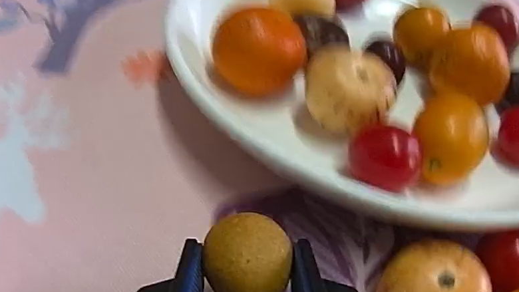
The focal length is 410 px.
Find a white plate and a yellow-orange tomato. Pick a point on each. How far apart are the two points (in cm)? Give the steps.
White plate: at (497, 195), depth ≈ 16.4 cm
Yellow-orange tomato: at (257, 48), depth ≈ 17.6 cm
Gap in the image plane ≈ 13.0 cm
Depth gap = 17.6 − 16.4 = 1.2 cm
Total distance = √(gap in the image plane² + depth gap²) = √(13.0² + 1.2²) = 13.1 cm
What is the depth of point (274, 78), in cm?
18.2
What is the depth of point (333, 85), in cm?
16.4
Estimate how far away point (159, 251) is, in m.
0.149
